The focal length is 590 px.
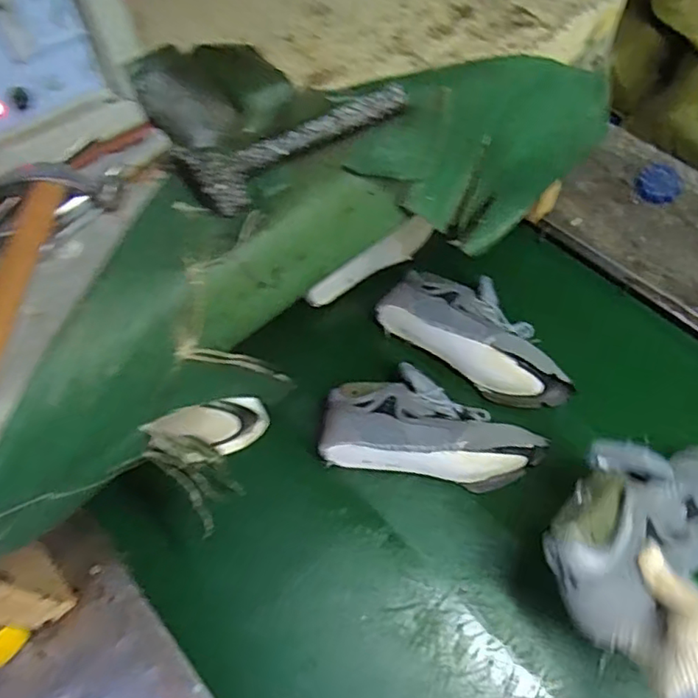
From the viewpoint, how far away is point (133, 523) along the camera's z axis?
757mm

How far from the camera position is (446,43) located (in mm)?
599

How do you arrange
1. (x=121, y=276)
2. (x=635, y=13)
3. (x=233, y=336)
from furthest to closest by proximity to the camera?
(x=635, y=13) → (x=233, y=336) → (x=121, y=276)

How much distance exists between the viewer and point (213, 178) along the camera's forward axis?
1.548ft

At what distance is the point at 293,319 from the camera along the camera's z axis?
0.888m

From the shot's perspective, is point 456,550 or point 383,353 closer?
point 456,550

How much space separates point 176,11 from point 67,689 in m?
0.739

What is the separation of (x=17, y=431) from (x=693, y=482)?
0.641m

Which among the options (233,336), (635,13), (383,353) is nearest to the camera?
(233,336)

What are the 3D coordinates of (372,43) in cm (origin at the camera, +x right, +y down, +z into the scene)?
(2.4, -31.3, 60.0)

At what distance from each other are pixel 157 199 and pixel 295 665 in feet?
1.708

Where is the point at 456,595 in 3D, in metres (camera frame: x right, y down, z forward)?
(0.128, 0.294, 0.700)

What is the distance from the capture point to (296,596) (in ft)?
2.294

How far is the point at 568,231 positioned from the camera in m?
0.907

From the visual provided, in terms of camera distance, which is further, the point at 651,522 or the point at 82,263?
the point at 651,522

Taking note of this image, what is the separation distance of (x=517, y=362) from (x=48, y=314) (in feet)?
1.790

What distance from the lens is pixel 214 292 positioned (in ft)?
1.527

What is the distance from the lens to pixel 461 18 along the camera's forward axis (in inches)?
24.19

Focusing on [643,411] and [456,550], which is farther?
[643,411]

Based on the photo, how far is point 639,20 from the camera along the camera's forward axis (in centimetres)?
161.9

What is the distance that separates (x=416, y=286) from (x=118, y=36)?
481 millimetres

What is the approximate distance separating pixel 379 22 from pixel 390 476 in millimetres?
539

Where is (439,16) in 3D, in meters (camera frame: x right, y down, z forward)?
(0.096, -0.350, 0.618)
